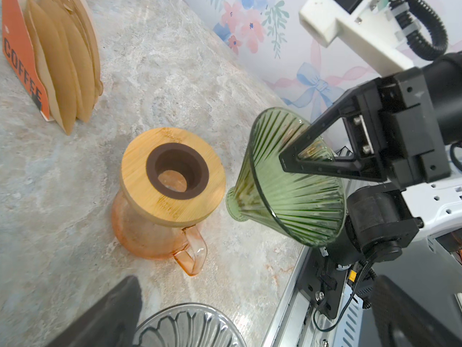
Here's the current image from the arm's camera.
Prompt: Give the distance from the end effector fingertips to the round bamboo lid @ (168,151). No need to be exact.
Response: 181 mm

Prompt: Lateral offset, tool tip to the green ribbed dripper @ (296,203)? No need to be exact.
Response: right: 35 mm

Prompt: how far till the fingertips are even with the green ribbed dripper @ (296,203)
No need to be exact.
Response: 105 mm

